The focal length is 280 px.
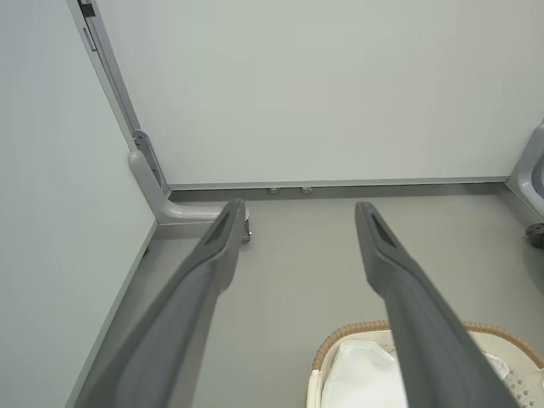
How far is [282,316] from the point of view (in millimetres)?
544

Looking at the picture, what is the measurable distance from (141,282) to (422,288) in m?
0.662

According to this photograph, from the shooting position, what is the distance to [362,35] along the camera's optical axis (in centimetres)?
49.5

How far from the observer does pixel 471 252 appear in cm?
61.5

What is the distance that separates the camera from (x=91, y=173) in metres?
0.441

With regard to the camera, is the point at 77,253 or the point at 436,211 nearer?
the point at 77,253

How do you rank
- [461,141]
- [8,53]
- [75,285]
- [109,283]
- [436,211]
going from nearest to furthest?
[8,53], [75,285], [109,283], [461,141], [436,211]

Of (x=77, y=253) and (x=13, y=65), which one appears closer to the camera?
(x=13, y=65)

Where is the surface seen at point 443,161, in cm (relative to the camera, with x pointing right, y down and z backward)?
(43.7, -10.8, -67.1)

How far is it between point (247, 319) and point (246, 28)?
1.792 feet

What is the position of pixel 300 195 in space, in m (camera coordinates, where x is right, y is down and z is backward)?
(0.086, -0.025, -0.807)

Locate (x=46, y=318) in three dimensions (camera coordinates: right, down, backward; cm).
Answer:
(-28.2, 14.4, -35.8)

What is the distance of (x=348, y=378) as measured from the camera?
0.379m

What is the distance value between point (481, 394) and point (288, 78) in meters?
0.584

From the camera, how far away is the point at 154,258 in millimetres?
673

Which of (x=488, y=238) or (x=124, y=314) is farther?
(x=488, y=238)

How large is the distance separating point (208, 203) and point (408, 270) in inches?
29.91

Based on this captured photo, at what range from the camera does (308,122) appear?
2.019 feet

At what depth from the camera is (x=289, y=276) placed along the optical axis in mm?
609

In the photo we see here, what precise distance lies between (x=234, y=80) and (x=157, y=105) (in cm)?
17.8

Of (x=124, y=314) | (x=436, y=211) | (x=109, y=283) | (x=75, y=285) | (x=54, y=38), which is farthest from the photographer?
(x=436, y=211)

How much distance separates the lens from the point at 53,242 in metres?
0.372

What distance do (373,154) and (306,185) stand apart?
0.604ft
